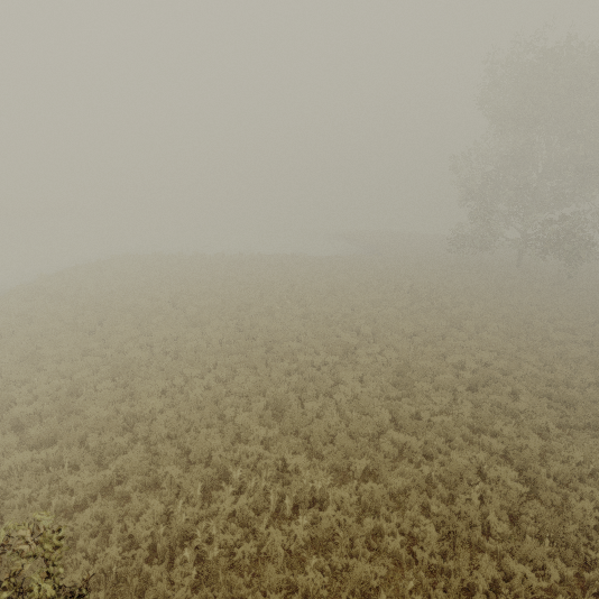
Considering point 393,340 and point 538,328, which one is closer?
point 393,340

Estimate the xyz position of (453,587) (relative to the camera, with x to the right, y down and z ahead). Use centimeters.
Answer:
(293, 547, 684)

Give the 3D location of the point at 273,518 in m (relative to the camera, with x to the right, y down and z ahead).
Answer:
(-0.62, 5.14, 8.40)

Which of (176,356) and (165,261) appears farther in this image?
(165,261)

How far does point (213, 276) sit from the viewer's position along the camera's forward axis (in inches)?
1036

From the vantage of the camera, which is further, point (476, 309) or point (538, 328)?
point (476, 309)

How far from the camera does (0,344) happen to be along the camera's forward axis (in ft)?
47.6

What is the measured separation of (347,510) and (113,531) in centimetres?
511

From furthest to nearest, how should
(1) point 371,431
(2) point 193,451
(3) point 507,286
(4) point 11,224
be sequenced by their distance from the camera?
(4) point 11,224 → (3) point 507,286 → (1) point 371,431 → (2) point 193,451

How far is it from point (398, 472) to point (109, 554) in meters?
7.01

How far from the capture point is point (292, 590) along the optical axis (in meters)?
6.97

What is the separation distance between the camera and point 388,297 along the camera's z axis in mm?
23633

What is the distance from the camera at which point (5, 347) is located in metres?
14.7

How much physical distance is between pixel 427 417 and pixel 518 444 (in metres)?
2.57

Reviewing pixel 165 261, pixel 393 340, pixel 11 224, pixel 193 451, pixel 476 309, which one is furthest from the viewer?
pixel 11 224

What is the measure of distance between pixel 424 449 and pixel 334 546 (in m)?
4.24

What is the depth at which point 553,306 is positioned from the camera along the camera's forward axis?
23.2 meters

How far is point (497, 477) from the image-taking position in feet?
31.9

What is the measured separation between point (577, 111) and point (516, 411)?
25403 mm

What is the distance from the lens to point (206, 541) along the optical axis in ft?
25.3
